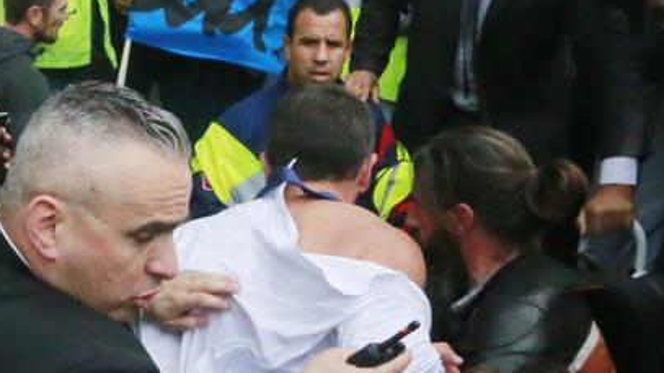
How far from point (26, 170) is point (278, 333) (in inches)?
24.0

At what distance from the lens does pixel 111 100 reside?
6.22ft

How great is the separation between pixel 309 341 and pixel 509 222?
2.44 feet

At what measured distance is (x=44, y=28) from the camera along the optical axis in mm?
4671

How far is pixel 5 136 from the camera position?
2.55 m

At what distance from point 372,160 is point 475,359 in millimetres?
704

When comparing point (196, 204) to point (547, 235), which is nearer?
point (547, 235)

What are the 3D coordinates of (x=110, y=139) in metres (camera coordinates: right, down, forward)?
(-0.33, -0.07, 1.83)

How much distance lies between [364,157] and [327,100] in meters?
0.19

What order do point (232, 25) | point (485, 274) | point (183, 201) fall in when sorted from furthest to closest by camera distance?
point (232, 25) → point (485, 274) → point (183, 201)

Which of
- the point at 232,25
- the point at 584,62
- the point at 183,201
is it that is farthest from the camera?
the point at 232,25

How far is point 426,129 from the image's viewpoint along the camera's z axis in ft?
13.4

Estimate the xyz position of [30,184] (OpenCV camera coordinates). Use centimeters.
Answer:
(-46, 0, 184)

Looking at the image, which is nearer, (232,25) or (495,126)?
(495,126)

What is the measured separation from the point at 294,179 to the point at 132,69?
8.71 feet

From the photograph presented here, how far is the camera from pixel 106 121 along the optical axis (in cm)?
185

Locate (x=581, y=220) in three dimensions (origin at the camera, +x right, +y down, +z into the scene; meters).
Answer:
(0.73, 0.10, 3.64)

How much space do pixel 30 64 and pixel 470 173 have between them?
1940mm

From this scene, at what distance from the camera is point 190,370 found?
227cm

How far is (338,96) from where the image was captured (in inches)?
118

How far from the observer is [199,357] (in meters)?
2.27

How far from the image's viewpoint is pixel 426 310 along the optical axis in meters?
2.39

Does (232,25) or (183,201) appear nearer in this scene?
(183,201)
